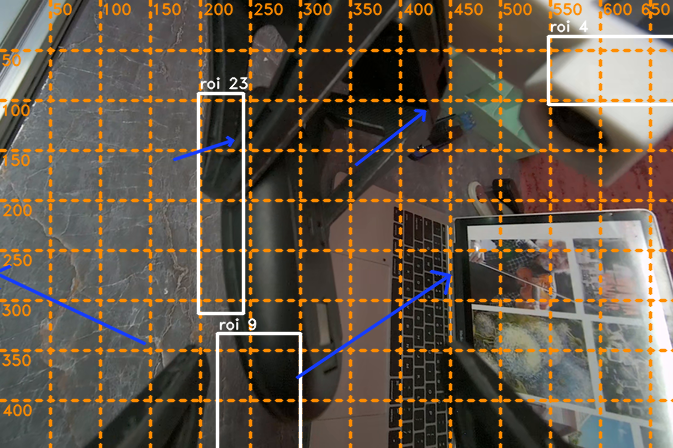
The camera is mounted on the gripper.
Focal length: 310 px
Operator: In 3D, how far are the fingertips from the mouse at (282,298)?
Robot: 2.7 centimetres
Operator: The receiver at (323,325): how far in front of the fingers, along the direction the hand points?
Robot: 0.5 centimetres
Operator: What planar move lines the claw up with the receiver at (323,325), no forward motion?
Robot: left 0.0 centimetres / up 0.8 centimetres
